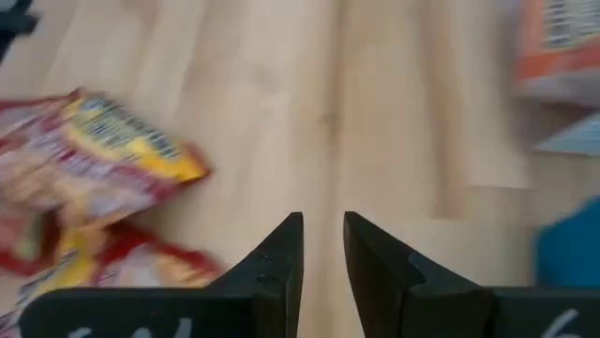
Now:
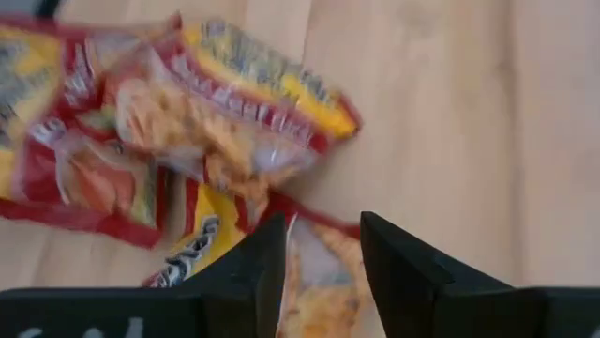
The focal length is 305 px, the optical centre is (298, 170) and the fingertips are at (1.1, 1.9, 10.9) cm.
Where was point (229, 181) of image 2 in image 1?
[77, 224]
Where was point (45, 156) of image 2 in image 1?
out of view
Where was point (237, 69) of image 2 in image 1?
[95, 137]
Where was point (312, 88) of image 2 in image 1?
[157, 148]
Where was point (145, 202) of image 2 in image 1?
[28, 241]
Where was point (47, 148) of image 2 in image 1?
out of view
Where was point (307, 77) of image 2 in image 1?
[154, 140]
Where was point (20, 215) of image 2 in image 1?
out of view
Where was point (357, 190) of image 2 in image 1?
[208, 223]
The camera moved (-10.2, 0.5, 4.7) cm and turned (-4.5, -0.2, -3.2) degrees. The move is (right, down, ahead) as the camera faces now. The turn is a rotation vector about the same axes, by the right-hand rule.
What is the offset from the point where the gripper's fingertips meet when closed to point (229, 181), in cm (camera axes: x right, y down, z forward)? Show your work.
Match in image 1: (77, 224)
Lens distortion: small
Without the rotation = (77, 224) rotated by (4.5, 0.2, 3.2) degrees = (79, 187)
Disparity in x = 79 - 229 = -150 px
Pixels from centre = 79 - 298 = -219 px
Depth = (focal length * move right - pixels from centre * move ahead) / disparity = (305 * (-10.2) - (-219) * 4.7) / (-150) = (-3111 - (-1029.3)) / (-150) = -2081.7 / (-150) = 13.9 cm
Right of the camera = (x - centre x) * depth / focal length = (229 - 298) * 13.9 / 305 = -3.1 cm
Down from the camera = (y - centre y) * depth / focal length = (181 - 170) * 13.9 / 305 = 0.5 cm
From the fingertips = (right, down, depth) - fingertips = (-3.1, 0.5, 13.9) - (1.1, 1.9, 10.9) = (-4.2, -1.4, 3.0) cm
Between the fingers? no
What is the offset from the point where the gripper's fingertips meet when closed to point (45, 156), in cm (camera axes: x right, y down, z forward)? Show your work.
Match in image 1: out of view, so can't triangulate
Estimated depth ≈ 15.1 cm
Right of the camera ≈ -12.7 cm
Down from the camera ≈ -0.7 cm
From the fingertips = (right, down, depth) - fingertips = (-12.7, -0.7, 15.1) - (1.1, 1.9, 10.9) = (-13.8, -2.6, 4.2) cm
Between the fingers? no
